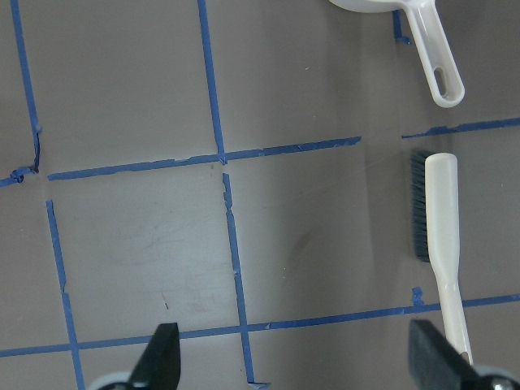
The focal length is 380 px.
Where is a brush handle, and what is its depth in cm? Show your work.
Position in the image: (456, 329)
Endpoints: (444, 325), (464, 321)
Apparent size = √((464 − 444)² + (325 − 321)²) = 20 px
True size ≈ 2.3 cm
Distance = focal length × true size ÷ apparent size = 380 × 2.3 ÷ 20 = 43.7 cm
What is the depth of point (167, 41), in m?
0.473
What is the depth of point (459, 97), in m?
0.407
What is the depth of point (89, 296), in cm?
53.1
